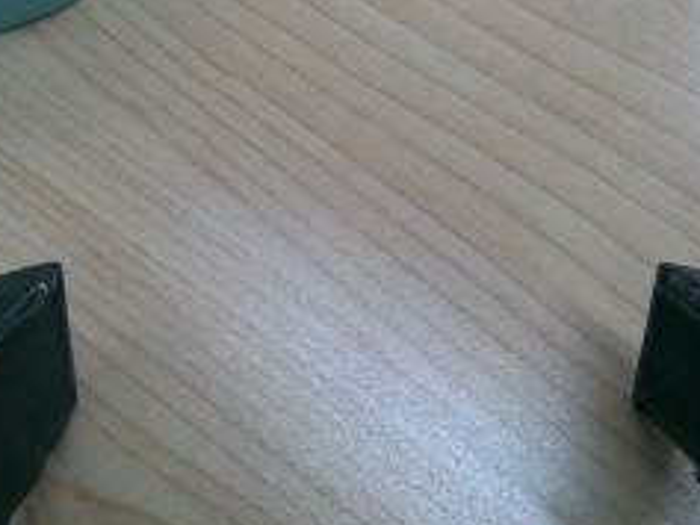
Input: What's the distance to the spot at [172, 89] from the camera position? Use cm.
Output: 12.6 cm from the camera.
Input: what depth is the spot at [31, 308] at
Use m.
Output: Estimated at 0.072 m.
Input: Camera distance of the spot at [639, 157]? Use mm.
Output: Close to 125 mm.
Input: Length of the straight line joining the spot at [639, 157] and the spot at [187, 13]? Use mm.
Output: About 96 mm.
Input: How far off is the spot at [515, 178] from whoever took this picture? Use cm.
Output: 12.1 cm, roughly.
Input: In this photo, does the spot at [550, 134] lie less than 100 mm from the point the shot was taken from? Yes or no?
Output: no
